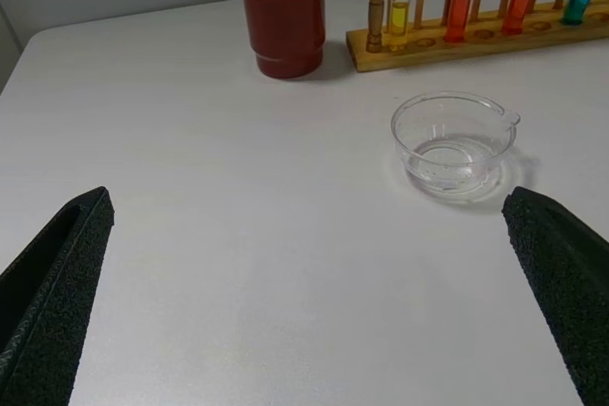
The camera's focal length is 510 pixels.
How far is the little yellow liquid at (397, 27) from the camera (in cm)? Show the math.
True span ≈ 4.4 cm
Endpoints: (397, 49), (399, 1)
Span in pixels = sqrt((399 - 397)^2 + (49 - 1)^2) = 48 px
Depth = focal length * true span / span in pixels = 510 * 4.4 / 48 = 46.8 cm
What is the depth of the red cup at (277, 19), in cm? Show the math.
True span ≈ 7.3 cm
Endpoints: (246, 19), (323, 19)
Span in pixels = 323 - 246 = 77 px
Depth = focal length * true span / span in pixels = 510 * 7.3 / 77 = 48.4 cm
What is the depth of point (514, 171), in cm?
38.2
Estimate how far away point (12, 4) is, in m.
0.655
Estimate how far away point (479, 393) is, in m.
0.276
